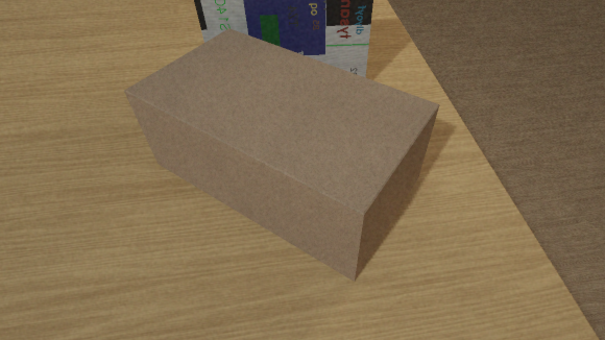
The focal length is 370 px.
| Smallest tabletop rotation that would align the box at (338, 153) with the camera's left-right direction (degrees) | 35 |
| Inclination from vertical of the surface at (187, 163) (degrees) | 0 |
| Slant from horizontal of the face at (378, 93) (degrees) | 0 |
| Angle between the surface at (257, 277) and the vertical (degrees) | 90 |
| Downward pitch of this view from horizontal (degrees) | 49 |
